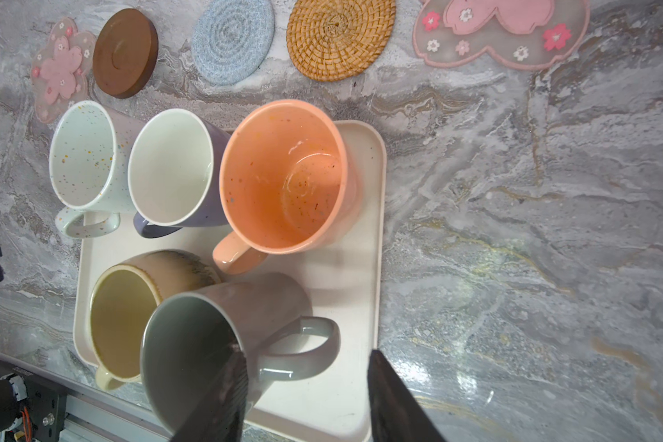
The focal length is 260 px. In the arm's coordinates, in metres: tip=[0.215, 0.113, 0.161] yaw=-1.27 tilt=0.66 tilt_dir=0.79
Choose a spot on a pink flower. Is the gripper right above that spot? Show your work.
Pink flower: pixel (557, 35)
Spot straight below the gripper: (359, 294)
Error right in the picture: about 0.151 m
Error up in the picture: about 0.187 m
Picture right, in the arm's axes = (cos(yaw), sin(yaw)) = (cos(-1.27), sin(-1.27)) = (0.296, -0.955)
Picture up, in the arm's axes = (-sin(yaw), cos(yaw)) = (0.955, 0.296)
Move = error right * picture right + error up * picture up = 0.151 * (0.296, -0.955) + 0.187 * (0.955, 0.296) = (0.223, -0.089) m
Target = tip + move = (0.215, 0.113) + (0.223, -0.089) = (0.438, 0.024) m
Distance to move = sqrt(0.223^2 + (-0.089)^2) = 0.240 m
Lined up (within 0.02 m)? 0.240 >= 0.02, so no
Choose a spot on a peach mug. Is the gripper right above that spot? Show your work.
Peach mug: pixel (288, 175)
Spot straight below the gripper: (359, 294)
Error right in the picture: about -0.062 m
Error up in the picture: about 0.103 m
Picture right, in the arm's axes = (cos(yaw), sin(yaw)) = (cos(-1.27), sin(-1.27)) = (0.296, -0.955)
Picture up, in the arm's axes = (-sin(yaw), cos(yaw)) = (0.955, 0.296)
Move = error right * picture right + error up * picture up = -0.062 * (0.296, -0.955) + 0.103 * (0.955, 0.296) = (0.080, 0.090) m
Target = tip + move = (0.215, 0.113) + (0.080, 0.090) = (0.295, 0.203) m
Distance to move = sqrt(0.080^2 + 0.090^2) = 0.120 m
Lined up (within 0.02 m)? 0.120 >= 0.02, so no
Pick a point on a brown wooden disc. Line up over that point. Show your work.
Brown wooden disc: pixel (125, 58)
Spot straight below the gripper: (359, 294)
Error right in the picture: about -0.302 m
Error up in the picture: about 0.275 m
Picture right, in the arm's axes = (cos(yaw), sin(yaw)) = (cos(-1.27), sin(-1.27)) = (0.296, -0.955)
Picture up, in the arm's axes = (-sin(yaw), cos(yaw)) = (0.955, 0.296)
Move = error right * picture right + error up * picture up = -0.302 * (0.296, -0.955) + 0.275 * (0.955, 0.296) = (0.173, 0.370) m
Target = tip + move = (0.215, 0.113) + (0.173, 0.370) = (0.388, 0.483) m
Distance to move = sqrt(0.173^2 + 0.370^2) = 0.408 m
Already lined up (within 0.02 m)? 0.408 >= 0.02, so no
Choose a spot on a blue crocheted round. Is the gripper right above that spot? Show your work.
Blue crocheted round: pixel (234, 29)
Spot straight below the gripper: (359, 294)
Error right in the picture: about -0.132 m
Error up in the picture: about 0.269 m
Picture right, in the arm's axes = (cos(yaw), sin(yaw)) = (cos(-1.27), sin(-1.27)) = (0.296, -0.955)
Picture up, in the arm's axes = (-sin(yaw), cos(yaw)) = (0.955, 0.296)
Move = error right * picture right + error up * picture up = -0.132 * (0.296, -0.955) + 0.269 * (0.955, 0.296) = (0.218, 0.206) m
Target = tip + move = (0.215, 0.113) + (0.218, 0.206) = (0.433, 0.319) m
Distance to move = sqrt(0.218^2 + 0.206^2) = 0.300 m
Lined up (within 0.02 m)? 0.300 >= 0.02, so no
